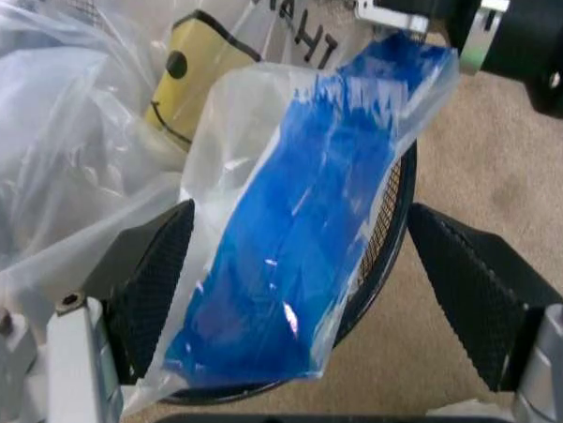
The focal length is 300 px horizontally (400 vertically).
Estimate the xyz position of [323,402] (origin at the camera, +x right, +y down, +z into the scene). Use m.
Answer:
(0.066, 0.224, 0.472)

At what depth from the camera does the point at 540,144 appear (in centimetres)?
73.7

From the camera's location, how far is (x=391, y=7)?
0.170 m

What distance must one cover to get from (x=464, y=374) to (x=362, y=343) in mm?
184

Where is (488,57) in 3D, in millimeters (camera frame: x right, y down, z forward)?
(118, -65, 173)

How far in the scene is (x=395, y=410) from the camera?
0.487 metres

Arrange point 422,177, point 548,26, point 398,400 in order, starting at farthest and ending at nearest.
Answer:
point 422,177, point 398,400, point 548,26

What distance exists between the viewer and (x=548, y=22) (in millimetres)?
165

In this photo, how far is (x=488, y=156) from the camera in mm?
699

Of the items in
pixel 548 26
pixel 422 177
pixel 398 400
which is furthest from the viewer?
pixel 422 177

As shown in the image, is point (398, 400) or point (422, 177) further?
point (422, 177)

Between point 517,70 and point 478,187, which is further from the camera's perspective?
point 478,187

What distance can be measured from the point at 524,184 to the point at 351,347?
1.678 ft

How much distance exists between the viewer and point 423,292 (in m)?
0.559

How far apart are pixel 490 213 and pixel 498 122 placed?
21.2 cm

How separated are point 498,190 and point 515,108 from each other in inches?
8.68

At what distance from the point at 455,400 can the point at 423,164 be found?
0.346 meters

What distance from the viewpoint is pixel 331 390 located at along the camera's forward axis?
1.577 ft

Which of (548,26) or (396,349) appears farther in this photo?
(396,349)

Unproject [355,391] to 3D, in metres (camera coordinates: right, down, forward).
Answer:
(0.119, 0.216, 0.486)

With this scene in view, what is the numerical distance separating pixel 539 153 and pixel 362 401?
634mm

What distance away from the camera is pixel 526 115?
0.761 m

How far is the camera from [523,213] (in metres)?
0.656
